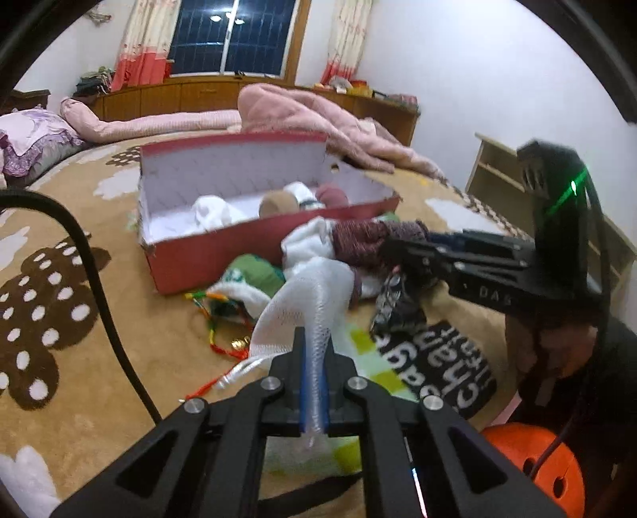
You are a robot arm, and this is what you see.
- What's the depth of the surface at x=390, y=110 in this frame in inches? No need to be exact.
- 73 in.
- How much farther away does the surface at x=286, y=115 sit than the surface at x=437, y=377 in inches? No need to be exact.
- 12 in.
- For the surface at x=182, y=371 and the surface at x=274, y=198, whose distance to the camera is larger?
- The surface at x=274, y=198.
